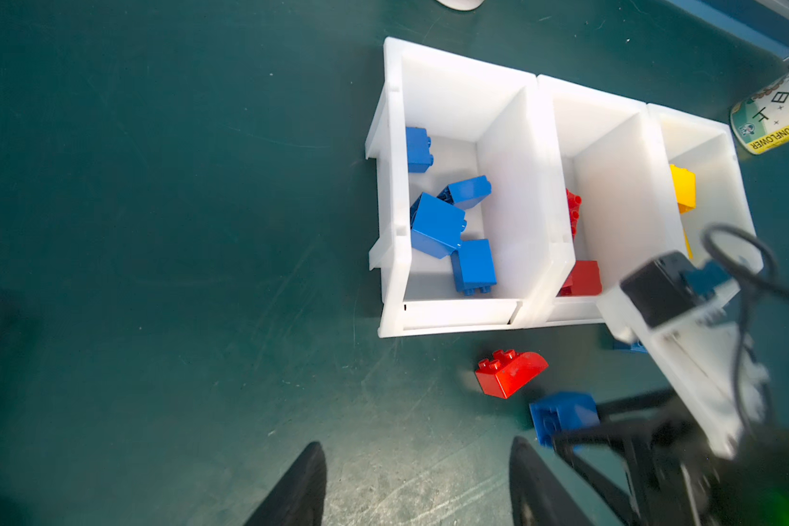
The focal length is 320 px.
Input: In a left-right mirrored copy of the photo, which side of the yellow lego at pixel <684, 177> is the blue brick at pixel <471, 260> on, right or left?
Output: right
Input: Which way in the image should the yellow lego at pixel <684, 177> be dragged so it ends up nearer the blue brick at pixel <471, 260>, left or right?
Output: left
